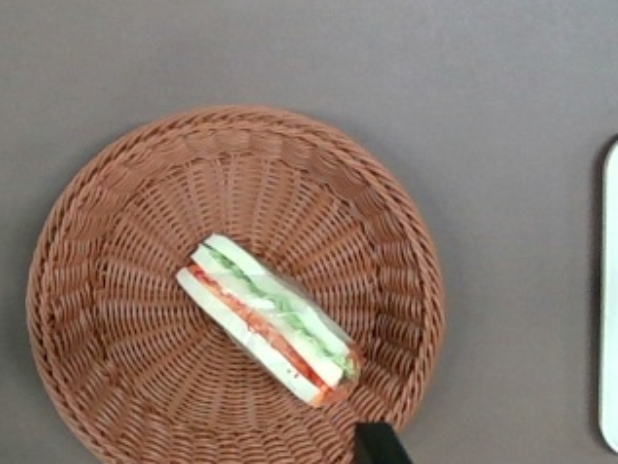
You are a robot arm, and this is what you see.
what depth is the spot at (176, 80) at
54.9 cm.
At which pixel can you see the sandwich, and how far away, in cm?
(270, 318), 50.0 cm
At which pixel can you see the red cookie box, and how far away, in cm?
I can't see the red cookie box here.
